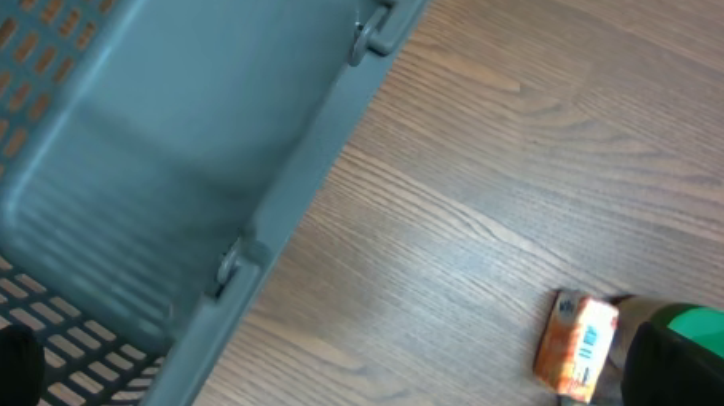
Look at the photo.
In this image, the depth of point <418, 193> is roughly 464 mm.
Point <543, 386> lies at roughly 451 mm from the camera.
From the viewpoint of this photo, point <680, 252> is 462 mm away.
